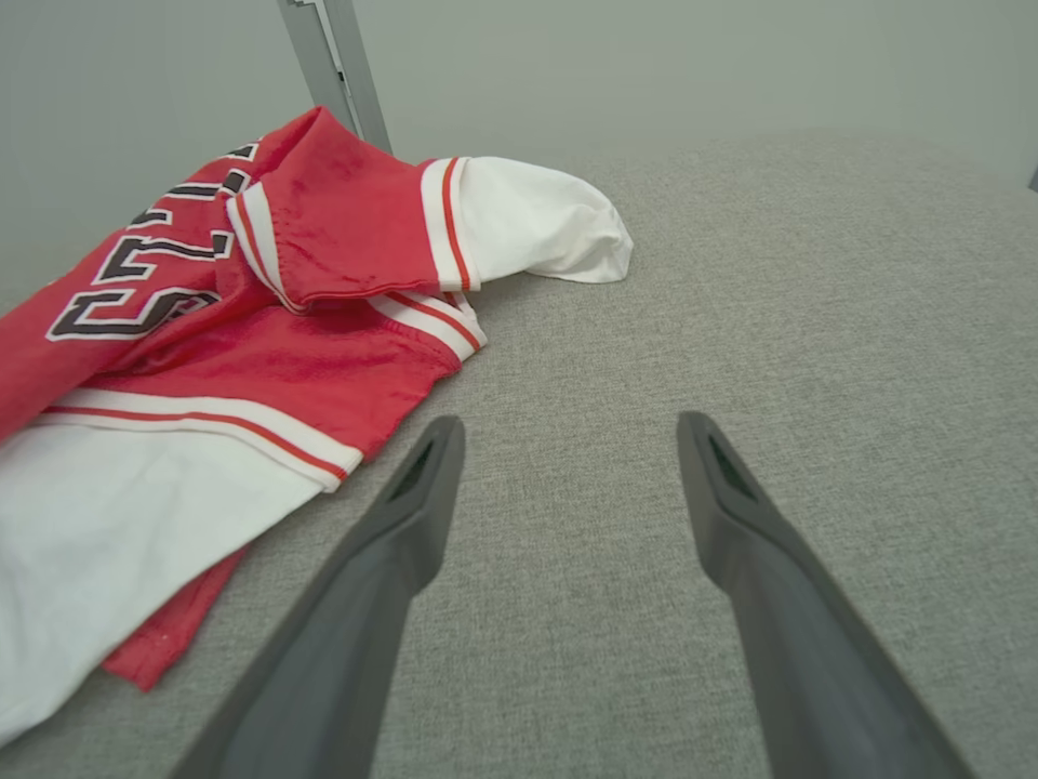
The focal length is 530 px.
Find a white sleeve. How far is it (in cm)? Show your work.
Pixel: (537, 223)
Edges: (455, 219), (620, 220)
Size in pixels = √((620 - 455)² + (220 - 219)²) = 165 px
Physical size ≈ 8.1 cm
Distance = focal length × physical size / size in pixels = 530 × 8.1 / 165 = 26.0 cm
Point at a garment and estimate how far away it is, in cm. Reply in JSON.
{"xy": [221, 364], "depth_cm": 21.4}
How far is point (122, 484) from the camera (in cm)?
17.9
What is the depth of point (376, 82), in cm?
63.8
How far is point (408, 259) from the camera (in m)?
0.23
